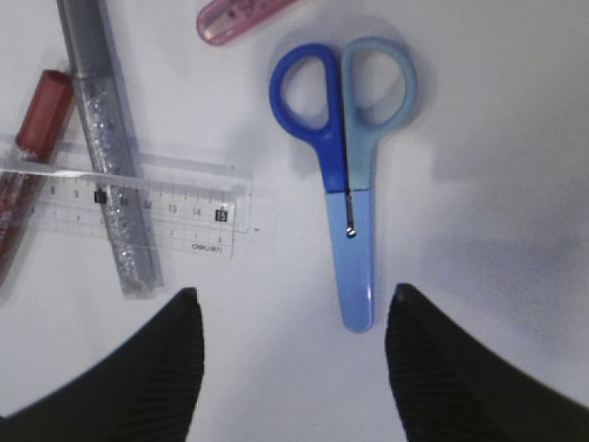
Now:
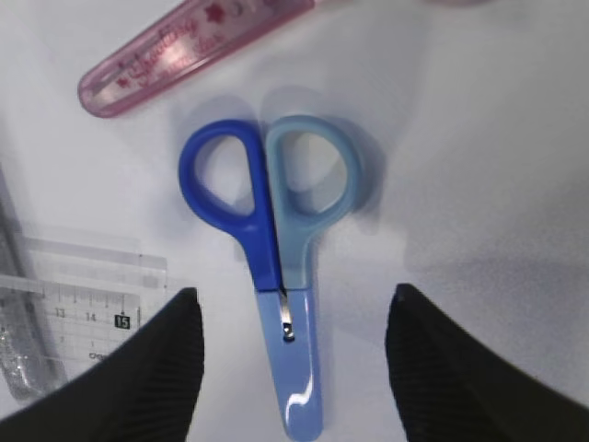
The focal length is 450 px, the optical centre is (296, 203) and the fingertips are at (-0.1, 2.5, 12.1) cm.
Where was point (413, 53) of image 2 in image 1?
out of view
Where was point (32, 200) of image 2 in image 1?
[149, 120]
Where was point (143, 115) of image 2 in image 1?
[244, 43]
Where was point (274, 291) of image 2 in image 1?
[341, 192]
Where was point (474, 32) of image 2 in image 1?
out of view
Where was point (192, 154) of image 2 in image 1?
[282, 74]
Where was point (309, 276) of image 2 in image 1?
[371, 179]
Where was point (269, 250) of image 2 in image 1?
[339, 157]
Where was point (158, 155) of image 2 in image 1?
[254, 76]
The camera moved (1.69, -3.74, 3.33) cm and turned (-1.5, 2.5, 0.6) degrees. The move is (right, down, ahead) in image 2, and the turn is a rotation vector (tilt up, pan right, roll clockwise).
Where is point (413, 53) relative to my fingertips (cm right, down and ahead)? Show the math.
Same point in image 1: out of view, so can't triangulate
Estimated depth ≈ 11.8 cm
Right of the camera = (x - centre x) * depth / focal length = (413 - 296) * 11.8 / 450 = 3.1 cm
Down from the camera = (y - centre y) * depth / focal length = (53 - 203) * 11.8 / 450 = -3.9 cm
From the fingertips = (right, down, depth) - fingertips = (3.1, -3.9, 11.8) - (-0.1, 2.5, 12.1) = (3.2, -6.4, -0.3) cm
Between the fingers? no
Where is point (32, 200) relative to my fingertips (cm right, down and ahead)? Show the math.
Same point in image 1: (149, 120)
Lens distortion: small
With the camera's turn undone = (149, 120) rotated by (1.5, -2.5, -0.6) degrees = (125, 108)
Parallax in x = 125 - 32 = 93 px
Pixels from centre = 125 - 296 = -171 px
Depth = (focal length * move right - pixels from centre * move ahead) / parallax = (450 * 1.69 - (-171) * 3.33) / 93 = (760.5 - (-569.43)) / 93 = 1329.93 / 93 = 14.3 cm
Right of the camera = (x - centre x) * depth / focal length = (32 - 296) * 14.3 / 450 = -8.4 cm
Down from the camera = (y - centre y) * depth / focal length = (200 - 203) * 14.3 / 450 = -0.1 cm
From the fingertips = (right, down, depth) - fingertips = (-8.4, -0.1, 14.3) - (-0.1, 2.5, 12.1) = (-8.3, -2.6, 2.2) cm
Between the fingers? no
